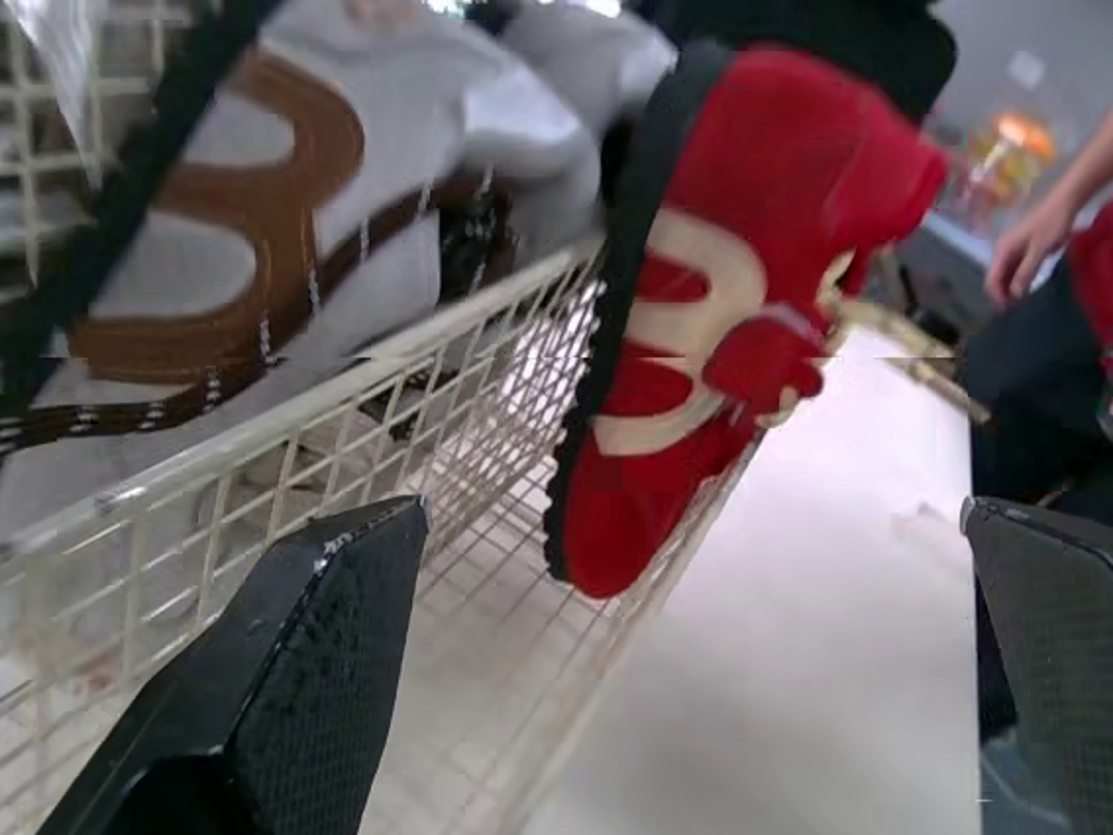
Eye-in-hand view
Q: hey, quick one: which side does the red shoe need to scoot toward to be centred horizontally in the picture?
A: left
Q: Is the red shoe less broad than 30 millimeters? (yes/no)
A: No.
